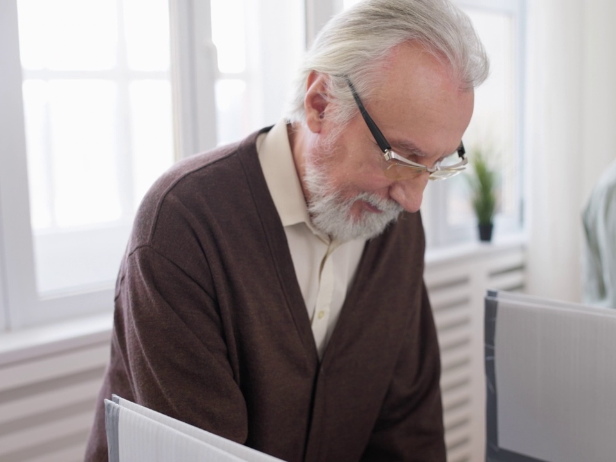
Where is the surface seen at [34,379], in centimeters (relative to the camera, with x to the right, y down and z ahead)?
(-63, 34, 179)

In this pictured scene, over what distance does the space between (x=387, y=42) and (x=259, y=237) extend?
0.37 metres

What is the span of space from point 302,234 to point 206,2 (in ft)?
3.79

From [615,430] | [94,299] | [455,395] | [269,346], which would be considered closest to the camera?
[615,430]

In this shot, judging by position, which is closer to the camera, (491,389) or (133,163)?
(491,389)

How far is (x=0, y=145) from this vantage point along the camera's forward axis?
1843 millimetres

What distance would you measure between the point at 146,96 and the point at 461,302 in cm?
149

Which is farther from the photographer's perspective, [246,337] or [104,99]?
[104,99]

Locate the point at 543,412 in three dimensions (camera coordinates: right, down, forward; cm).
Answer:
(35, 27, 110)

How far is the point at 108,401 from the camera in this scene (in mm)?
713

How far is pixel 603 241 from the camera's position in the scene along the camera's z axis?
2.21m

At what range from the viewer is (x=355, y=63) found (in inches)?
45.2

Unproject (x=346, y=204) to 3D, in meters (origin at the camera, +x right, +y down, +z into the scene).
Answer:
(0.06, -0.04, 1.25)

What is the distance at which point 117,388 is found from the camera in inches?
49.1

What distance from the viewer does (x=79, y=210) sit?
6.87 ft

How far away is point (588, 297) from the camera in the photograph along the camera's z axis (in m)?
2.38

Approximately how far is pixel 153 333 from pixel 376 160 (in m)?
0.43

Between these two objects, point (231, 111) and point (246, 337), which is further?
point (231, 111)

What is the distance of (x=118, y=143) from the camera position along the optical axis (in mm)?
2161

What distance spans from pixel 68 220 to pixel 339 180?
1.10m

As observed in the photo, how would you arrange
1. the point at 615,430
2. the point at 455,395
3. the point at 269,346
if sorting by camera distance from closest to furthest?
the point at 615,430 < the point at 269,346 < the point at 455,395

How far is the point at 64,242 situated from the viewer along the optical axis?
2.08m

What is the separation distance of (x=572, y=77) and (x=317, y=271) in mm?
2210
